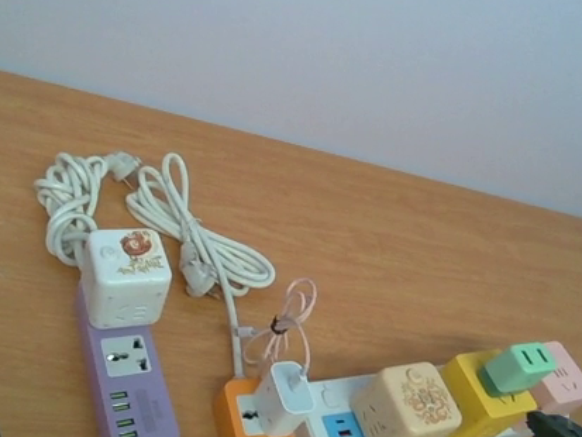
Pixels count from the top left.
Can you tell how far the spot at (567,220) is from the camera, in inches? Number only.
37.3

Which is closer to where the photo was taken from, the spot at (223,348) or the spot at (231,420)?
spot at (231,420)

please estimate depth for the spot at (534,20)
(in inches) Number only.
27.7

How far back from the lens is the spot at (79,224), in inches? Number only.
19.5

